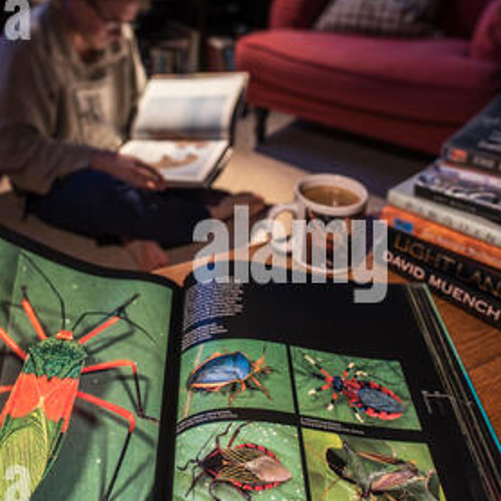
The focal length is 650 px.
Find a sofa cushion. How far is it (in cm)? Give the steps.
Position in the image: (373, 72)
Endpoints: (238, 54), (500, 89)
Apparent size = sqrt((500 - 238)^2 + (89 - 54)^2) = 264 px
Real size ≈ 70.0 cm
Distance from the camera = focal length * real size / apparent size = 650 * 70.0 / 264 = 172.3 cm
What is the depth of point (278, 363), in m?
0.64
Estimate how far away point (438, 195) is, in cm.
76.2
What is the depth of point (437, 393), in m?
0.64
